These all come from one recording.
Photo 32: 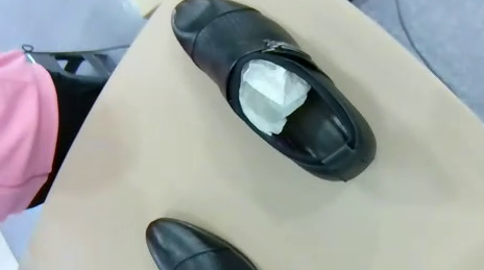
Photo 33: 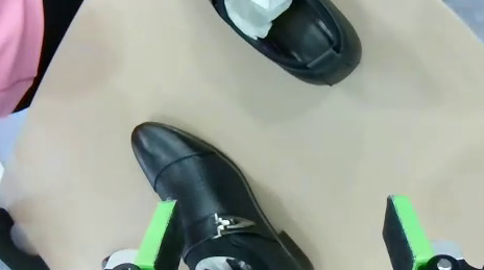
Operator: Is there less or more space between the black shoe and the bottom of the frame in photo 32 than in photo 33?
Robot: less
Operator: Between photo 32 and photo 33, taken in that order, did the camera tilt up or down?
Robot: down
